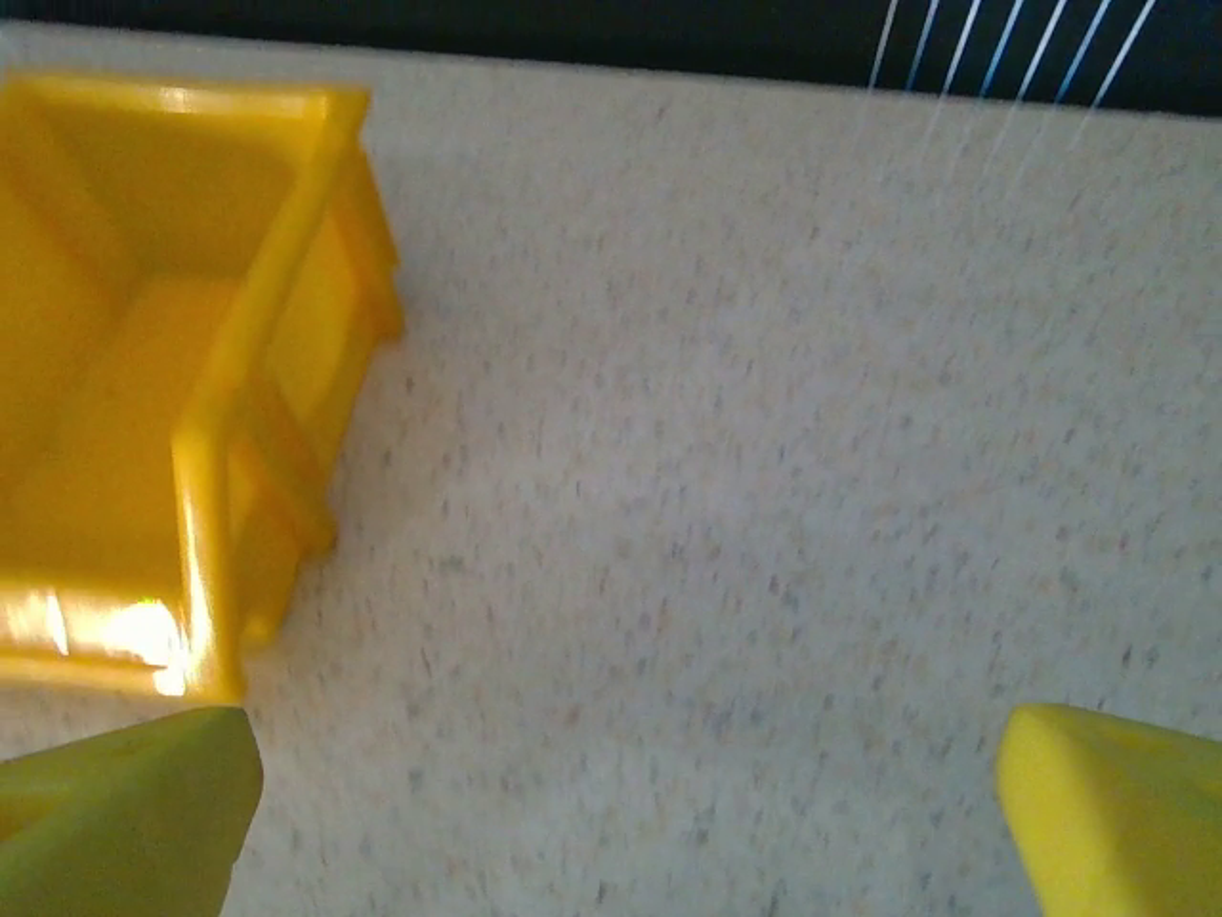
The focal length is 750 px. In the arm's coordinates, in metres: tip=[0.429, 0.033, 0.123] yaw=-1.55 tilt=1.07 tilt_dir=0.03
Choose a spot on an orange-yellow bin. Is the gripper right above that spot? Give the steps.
Orange-yellow bin: pixel (170, 363)
Where the gripper would land: (626, 862)
Error right in the image ~ -0.162 m
Error up in the image ~ 0.158 m
Image right, in the arm's axes = (cos(yaw), sin(yaw)) = (cos(-1.55), sin(-1.55)) = (0.021, -1.000)
Image up, in the arm's axes = (-sin(yaw), cos(yaw)) = (1.000, 0.021)
Move = error right * image right + error up * image up = -0.162 * (0.021, -1.000) + 0.158 * (1.000, 0.021) = (0.155, 0.165) m
Target = tip + move = (0.429, 0.033) + (0.155, 0.165) = (0.584, 0.198) m
Distance to move = sqrt(0.155**2 + 0.165**2) = 0.226 m
Lined up (within 0.02 m)? 0.226 >= 0.02, so no
